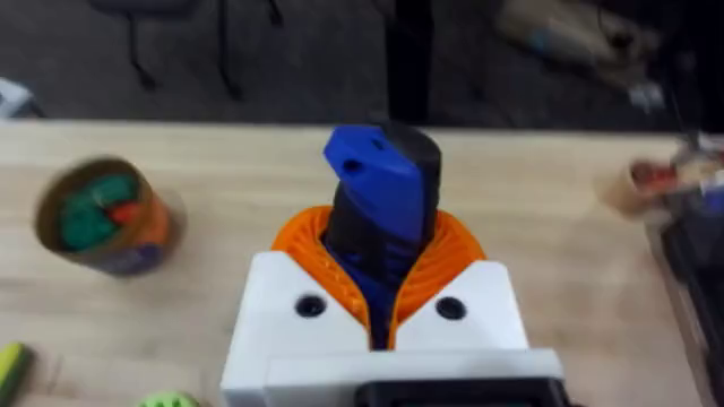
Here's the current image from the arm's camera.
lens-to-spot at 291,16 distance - 2.0 meters
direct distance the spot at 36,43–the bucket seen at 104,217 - 2.1 meters
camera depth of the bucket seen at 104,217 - 0.5 meters
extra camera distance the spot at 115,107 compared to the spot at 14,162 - 1.1 meters
